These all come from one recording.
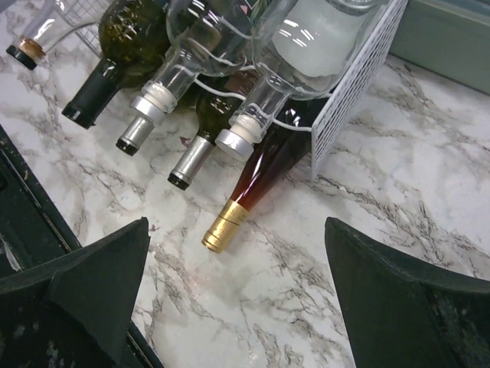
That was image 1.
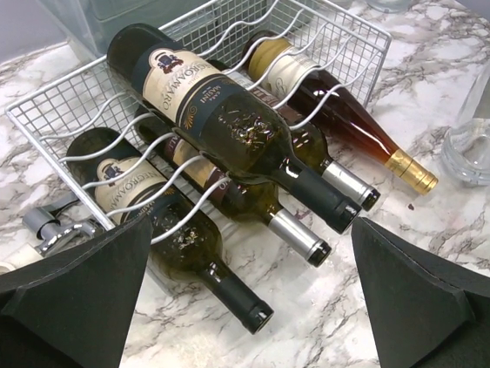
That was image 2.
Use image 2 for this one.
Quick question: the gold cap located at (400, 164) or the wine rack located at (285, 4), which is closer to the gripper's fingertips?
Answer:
gold cap
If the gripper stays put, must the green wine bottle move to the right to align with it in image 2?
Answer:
Yes.
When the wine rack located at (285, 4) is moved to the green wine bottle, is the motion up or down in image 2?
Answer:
down
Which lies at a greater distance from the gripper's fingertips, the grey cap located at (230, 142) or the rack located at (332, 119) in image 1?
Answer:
rack
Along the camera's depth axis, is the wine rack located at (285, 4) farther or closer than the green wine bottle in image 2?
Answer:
farther
